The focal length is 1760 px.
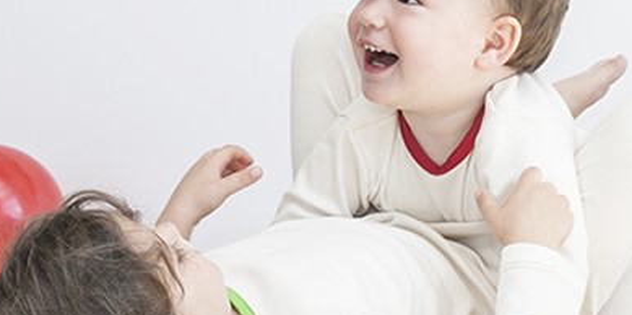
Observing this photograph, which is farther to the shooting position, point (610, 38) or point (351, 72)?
point (610, 38)

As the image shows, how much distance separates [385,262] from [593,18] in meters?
1.13

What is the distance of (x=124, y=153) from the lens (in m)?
2.94

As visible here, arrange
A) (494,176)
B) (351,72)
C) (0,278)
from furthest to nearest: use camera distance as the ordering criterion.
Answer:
(351,72) → (494,176) → (0,278)

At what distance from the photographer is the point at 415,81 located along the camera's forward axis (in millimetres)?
1757

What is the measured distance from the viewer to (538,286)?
1604mm

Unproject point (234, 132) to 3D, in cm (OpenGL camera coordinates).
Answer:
(-13, 4, -289)

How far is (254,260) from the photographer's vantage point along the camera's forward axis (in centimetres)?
163

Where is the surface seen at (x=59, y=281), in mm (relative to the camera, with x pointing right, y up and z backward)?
(-206, -100, -1410)

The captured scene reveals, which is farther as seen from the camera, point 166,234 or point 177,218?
point 177,218

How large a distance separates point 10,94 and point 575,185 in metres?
1.47

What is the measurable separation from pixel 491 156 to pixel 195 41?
4.10 feet

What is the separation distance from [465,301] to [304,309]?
0.27 metres

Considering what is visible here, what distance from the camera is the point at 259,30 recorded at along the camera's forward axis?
286cm

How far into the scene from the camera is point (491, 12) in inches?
69.6

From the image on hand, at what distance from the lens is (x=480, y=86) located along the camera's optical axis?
5.90ft

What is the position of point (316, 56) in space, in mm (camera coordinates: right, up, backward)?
(0, 119, -2053)

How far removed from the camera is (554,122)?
5.85ft

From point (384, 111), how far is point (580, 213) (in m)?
0.27

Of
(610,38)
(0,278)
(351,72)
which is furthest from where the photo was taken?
(610,38)

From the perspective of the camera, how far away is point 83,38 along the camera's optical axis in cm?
295

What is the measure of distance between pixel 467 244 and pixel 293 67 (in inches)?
14.9
